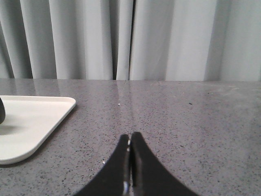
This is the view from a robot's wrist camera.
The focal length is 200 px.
Of the two, the surface at (115, 84) and the surface at (62, 99), the one nearest the camera is the surface at (62, 99).
Of the two, the surface at (252, 77) and the surface at (225, 152), the one nearest the camera is the surface at (225, 152).
Looking through the camera, the surface at (120, 17) is about 586 mm away.
